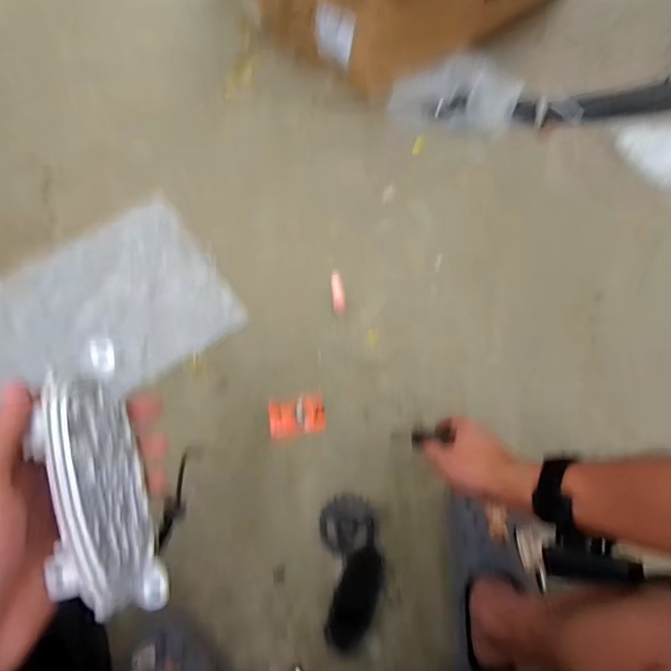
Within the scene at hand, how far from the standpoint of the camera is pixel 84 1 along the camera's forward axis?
1.277m

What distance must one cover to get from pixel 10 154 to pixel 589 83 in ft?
4.389

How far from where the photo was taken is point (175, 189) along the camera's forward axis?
926mm

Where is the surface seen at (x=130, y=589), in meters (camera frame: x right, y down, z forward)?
(-0.115, 0.142, 0.259)

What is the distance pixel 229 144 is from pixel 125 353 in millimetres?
516

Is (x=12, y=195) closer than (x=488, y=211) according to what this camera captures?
No

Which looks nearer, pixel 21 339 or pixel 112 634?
pixel 112 634

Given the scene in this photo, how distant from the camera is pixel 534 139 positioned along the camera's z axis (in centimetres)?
94.0

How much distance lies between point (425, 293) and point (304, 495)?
39.9cm

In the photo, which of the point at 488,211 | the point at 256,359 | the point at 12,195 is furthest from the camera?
the point at 12,195

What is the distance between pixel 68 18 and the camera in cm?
124.5

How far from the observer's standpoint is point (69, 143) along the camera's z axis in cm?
104.4

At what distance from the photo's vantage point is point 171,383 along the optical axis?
2.431ft

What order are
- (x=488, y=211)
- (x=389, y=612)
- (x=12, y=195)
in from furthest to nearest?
1. (x=12, y=195)
2. (x=488, y=211)
3. (x=389, y=612)

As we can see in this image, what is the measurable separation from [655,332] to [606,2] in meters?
0.953

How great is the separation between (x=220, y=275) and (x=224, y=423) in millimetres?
283

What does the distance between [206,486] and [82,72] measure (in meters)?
1.118

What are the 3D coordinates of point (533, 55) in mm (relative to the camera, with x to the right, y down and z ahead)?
(462, -653, 1031)

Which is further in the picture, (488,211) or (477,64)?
(477,64)

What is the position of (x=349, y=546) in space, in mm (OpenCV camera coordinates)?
(21, 294, 634)

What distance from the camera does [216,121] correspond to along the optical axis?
3.439 ft

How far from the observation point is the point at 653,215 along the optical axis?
2.783 ft

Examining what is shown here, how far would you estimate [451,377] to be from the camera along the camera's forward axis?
74.7 centimetres
